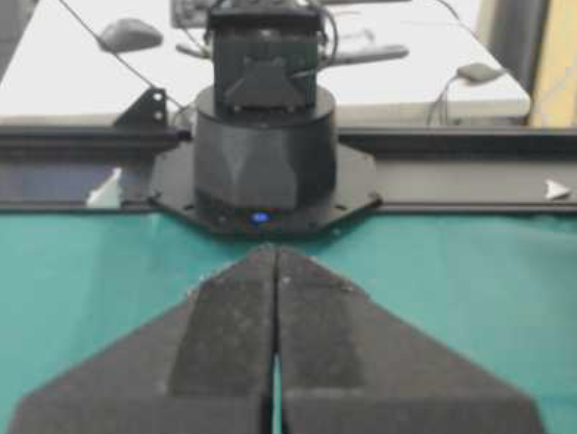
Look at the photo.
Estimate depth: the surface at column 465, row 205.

84.0 cm

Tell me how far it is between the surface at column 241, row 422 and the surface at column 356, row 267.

66.3 cm

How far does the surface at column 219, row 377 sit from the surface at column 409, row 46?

122.8 cm

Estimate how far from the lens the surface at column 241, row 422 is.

9.3 cm

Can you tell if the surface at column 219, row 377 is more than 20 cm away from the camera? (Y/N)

N

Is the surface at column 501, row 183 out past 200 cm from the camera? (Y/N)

N

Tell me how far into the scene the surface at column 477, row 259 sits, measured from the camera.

76.9 cm

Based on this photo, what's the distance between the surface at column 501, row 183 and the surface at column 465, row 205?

6.5 cm

